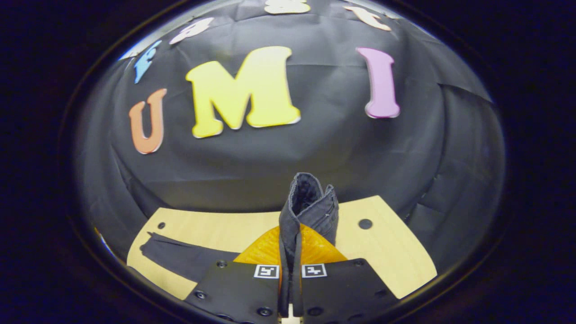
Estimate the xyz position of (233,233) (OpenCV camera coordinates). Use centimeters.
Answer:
(-19.5, 27.0, 42.5)

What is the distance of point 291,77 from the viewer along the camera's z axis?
0.343 metres

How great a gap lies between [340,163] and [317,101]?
0.786 feet

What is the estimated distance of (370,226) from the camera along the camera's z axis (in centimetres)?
38.8

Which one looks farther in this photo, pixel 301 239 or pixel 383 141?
pixel 383 141

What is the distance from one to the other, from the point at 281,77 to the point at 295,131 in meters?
0.192

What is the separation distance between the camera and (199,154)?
1.408ft

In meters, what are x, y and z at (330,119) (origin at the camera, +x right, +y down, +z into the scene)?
(0.123, -0.154, 0.391)

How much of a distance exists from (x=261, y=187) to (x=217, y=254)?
11.84 inches

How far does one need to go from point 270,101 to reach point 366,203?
0.542 metres

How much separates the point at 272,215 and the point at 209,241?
10.54 inches

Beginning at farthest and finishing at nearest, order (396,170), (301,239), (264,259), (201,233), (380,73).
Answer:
(396,170) → (201,233) → (380,73) → (301,239) → (264,259)

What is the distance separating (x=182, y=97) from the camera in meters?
0.351

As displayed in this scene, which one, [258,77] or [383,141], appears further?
[383,141]

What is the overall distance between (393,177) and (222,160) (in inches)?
27.06

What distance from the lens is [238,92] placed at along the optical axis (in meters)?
0.359

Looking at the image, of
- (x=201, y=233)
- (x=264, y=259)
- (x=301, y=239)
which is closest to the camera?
(x=264, y=259)

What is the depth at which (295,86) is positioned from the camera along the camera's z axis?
0.356 m

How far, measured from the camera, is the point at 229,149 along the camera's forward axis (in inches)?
16.69

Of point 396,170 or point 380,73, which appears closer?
point 380,73

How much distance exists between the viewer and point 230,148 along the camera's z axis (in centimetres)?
42.3

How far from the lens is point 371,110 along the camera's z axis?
0.378 meters

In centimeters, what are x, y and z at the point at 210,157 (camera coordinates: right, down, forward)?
(-26.5, -3.2, 43.3)
